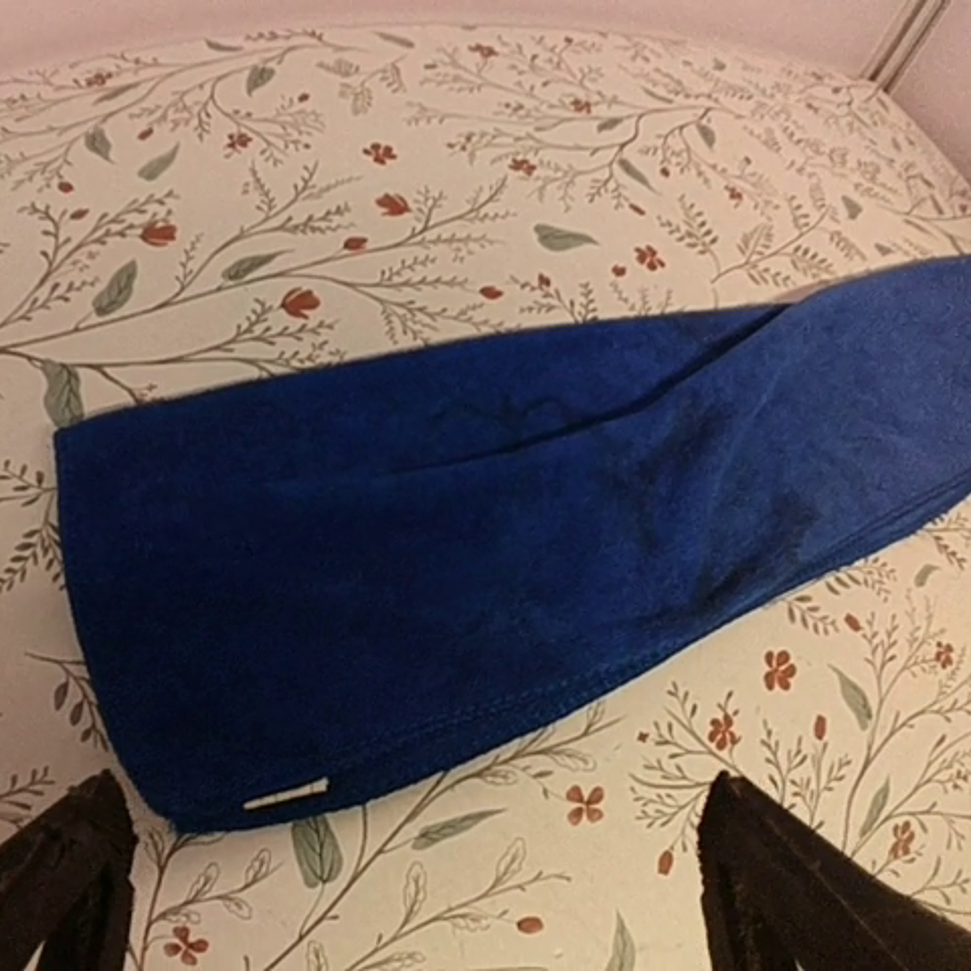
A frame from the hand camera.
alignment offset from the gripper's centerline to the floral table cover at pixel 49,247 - 0.159 meters to the left; 0.065 meters up
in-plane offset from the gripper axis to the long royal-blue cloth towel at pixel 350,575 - 0.021 meters to the left; 0.032 meters down
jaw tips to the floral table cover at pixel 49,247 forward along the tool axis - 0.214 meters
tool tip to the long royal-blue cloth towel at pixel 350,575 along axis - 0.116 meters
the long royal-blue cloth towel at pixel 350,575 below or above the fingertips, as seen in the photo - above
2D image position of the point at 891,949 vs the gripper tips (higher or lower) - lower
